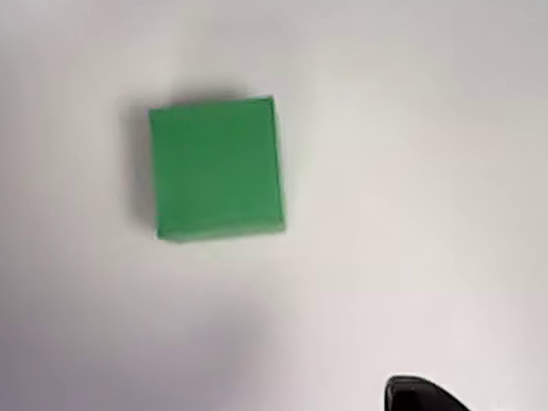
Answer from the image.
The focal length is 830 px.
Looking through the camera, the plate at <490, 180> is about sixteen centimetres away.
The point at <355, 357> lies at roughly sixteen centimetres from the camera.
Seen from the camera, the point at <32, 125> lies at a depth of sixteen centimetres.
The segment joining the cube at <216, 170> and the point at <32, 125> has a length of four centimetres.
